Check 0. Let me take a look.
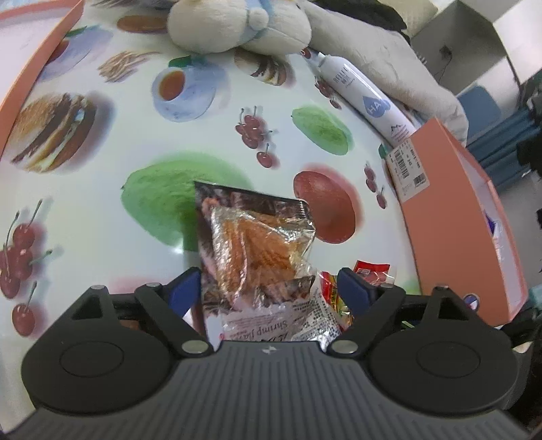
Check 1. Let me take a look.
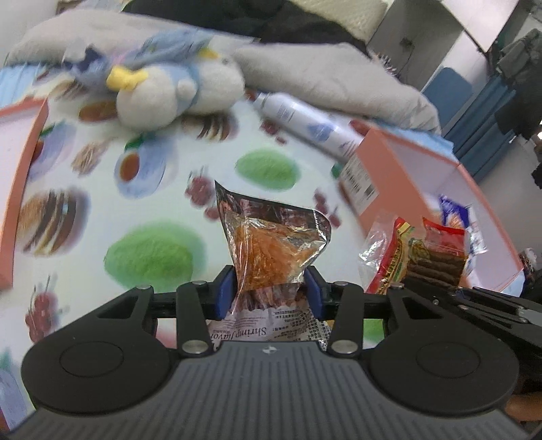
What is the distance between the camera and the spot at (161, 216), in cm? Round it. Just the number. 27
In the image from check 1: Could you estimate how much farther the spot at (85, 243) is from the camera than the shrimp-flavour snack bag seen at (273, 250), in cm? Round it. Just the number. 5
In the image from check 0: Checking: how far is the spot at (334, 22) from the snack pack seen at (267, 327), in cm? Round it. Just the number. 56
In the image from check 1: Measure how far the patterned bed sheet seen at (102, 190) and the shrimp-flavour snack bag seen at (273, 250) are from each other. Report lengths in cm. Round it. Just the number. 24
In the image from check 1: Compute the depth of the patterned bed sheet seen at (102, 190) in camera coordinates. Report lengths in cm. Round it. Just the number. 26
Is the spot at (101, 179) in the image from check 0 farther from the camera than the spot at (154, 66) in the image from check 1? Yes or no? no
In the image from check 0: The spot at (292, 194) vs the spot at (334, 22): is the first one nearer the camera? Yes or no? yes
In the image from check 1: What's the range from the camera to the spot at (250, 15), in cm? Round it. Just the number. 59
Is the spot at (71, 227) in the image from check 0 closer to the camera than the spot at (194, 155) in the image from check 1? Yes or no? yes
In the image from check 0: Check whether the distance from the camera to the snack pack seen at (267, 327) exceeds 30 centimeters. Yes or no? no
